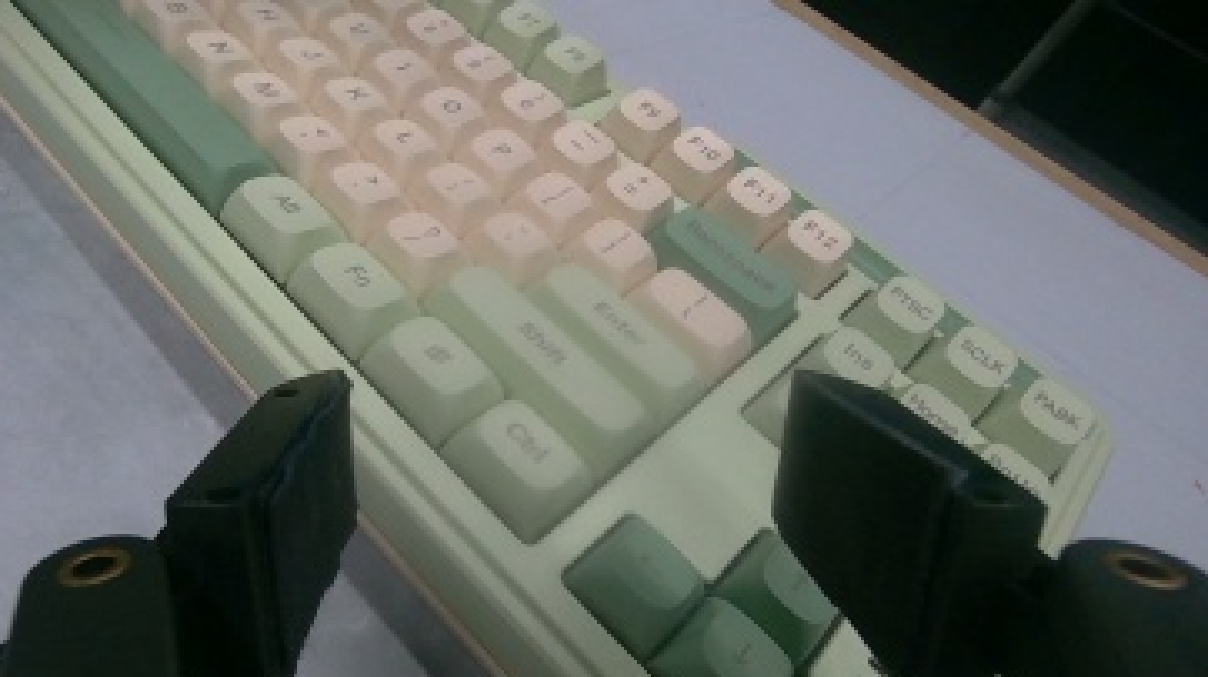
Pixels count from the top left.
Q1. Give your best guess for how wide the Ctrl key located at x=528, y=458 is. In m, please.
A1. 0.022 m

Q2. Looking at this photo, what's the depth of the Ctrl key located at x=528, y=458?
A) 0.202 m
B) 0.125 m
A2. B) 0.125 m

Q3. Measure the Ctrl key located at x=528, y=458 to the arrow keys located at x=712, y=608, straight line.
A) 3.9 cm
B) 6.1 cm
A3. A) 3.9 cm

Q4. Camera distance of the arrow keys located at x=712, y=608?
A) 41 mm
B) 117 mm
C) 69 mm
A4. B) 117 mm

